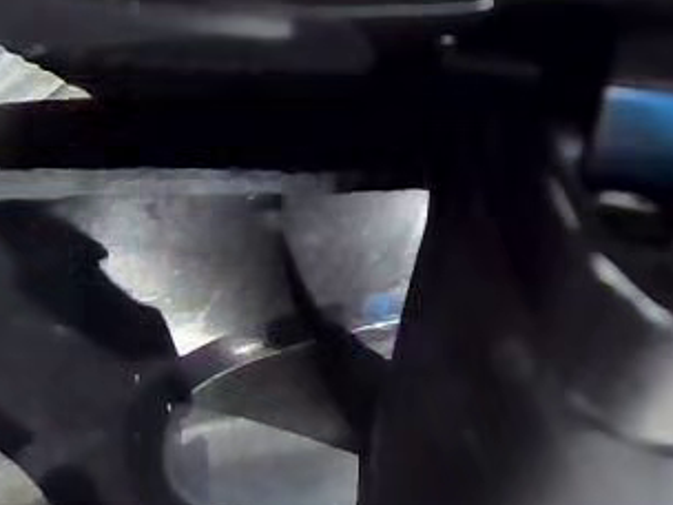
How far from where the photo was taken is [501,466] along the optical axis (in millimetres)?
71

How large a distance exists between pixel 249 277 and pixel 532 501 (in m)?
0.090

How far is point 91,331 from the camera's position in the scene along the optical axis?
0.499 ft

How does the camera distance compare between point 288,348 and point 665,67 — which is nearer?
point 665,67

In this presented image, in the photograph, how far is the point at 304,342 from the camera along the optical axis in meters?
0.159

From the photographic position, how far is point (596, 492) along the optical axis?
0.063 m

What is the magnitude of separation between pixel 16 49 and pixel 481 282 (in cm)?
5.3

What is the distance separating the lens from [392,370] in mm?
95

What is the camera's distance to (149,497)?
182mm

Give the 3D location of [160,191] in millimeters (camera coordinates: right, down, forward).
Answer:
(-25, -9, 95)

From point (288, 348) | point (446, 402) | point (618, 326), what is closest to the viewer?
point (618, 326)

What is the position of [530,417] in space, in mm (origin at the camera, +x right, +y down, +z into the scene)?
(18, 16, 65)

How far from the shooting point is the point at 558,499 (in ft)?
0.220

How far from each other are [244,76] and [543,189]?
0.047 m

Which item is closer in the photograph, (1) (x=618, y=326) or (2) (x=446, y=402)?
(1) (x=618, y=326)

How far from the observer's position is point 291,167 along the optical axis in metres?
0.094

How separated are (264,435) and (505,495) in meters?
0.116

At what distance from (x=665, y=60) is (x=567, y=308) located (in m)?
0.022

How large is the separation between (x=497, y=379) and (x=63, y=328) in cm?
11.2

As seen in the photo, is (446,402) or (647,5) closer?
(647,5)

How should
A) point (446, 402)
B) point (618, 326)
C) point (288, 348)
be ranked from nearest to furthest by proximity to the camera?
point (618, 326) → point (446, 402) → point (288, 348)

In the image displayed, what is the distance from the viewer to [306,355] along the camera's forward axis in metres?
0.160

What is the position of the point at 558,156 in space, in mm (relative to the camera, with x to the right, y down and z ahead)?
(20, -9, 61)
